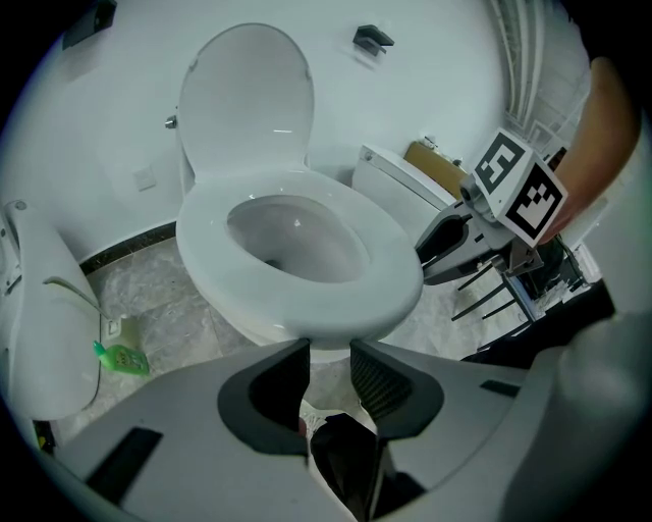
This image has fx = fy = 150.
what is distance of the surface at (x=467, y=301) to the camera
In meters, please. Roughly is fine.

0.94

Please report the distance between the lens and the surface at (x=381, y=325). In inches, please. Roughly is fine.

4

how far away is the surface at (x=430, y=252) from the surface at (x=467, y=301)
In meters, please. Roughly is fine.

1.21

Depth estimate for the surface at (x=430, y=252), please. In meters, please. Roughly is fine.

0.21

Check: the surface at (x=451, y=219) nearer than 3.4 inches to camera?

no

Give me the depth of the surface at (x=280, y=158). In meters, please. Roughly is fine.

0.39

